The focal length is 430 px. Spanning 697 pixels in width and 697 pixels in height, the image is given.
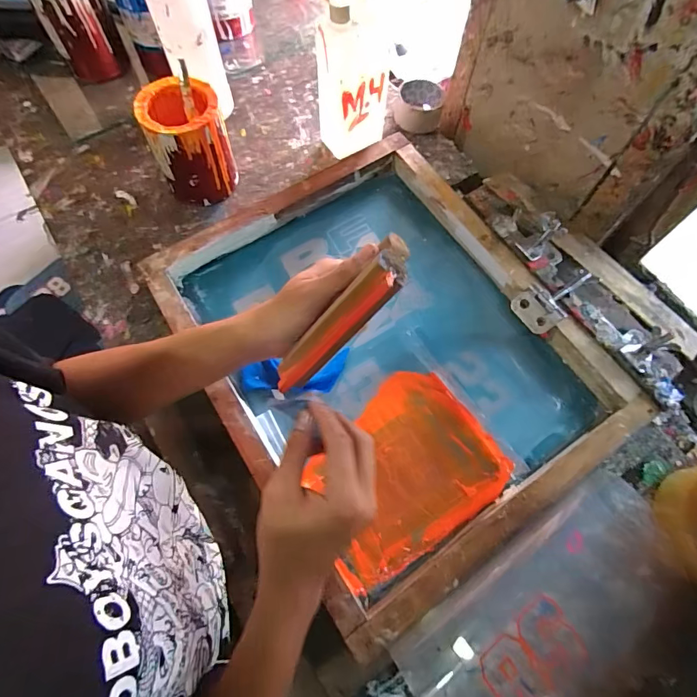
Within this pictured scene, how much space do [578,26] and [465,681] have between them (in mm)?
772

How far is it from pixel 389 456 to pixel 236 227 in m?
0.384

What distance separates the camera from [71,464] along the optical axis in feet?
0.947

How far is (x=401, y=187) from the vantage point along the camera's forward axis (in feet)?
2.286

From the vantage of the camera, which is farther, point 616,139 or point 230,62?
point 230,62

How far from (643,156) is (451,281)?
0.947ft

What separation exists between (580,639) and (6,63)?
1.248 meters

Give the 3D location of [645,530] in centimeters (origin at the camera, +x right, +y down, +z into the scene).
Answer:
(34.5, 21.2, 49.9)

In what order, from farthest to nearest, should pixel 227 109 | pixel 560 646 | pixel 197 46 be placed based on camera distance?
pixel 227 109, pixel 197 46, pixel 560 646

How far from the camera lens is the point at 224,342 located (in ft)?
1.234

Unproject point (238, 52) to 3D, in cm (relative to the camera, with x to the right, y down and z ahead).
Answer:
(-20.6, -55.3, 80.1)

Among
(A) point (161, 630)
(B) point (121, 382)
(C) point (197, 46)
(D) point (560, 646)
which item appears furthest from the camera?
(C) point (197, 46)

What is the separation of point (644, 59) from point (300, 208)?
0.464m

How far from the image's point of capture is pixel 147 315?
0.606m

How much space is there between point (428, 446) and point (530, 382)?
16.7cm

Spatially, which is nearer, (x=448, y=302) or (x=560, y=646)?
(x=560, y=646)

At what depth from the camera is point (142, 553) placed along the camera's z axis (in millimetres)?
314

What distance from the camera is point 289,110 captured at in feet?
2.492

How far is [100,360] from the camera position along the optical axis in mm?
406

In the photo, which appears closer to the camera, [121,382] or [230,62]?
[121,382]

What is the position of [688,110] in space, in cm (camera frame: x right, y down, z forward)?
(39.2, -27.4, 49.5)

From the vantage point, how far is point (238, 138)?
2.413 ft

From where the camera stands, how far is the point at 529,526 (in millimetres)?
474
